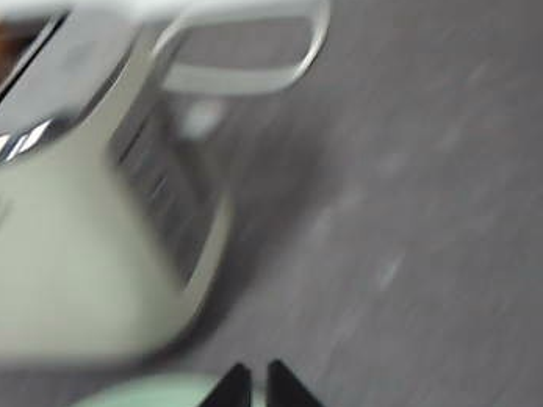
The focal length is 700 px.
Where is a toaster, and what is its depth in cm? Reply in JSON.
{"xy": [52, 227], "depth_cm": 33.7}
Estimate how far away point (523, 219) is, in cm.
43.2
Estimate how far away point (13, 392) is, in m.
0.443
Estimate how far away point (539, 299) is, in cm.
38.8
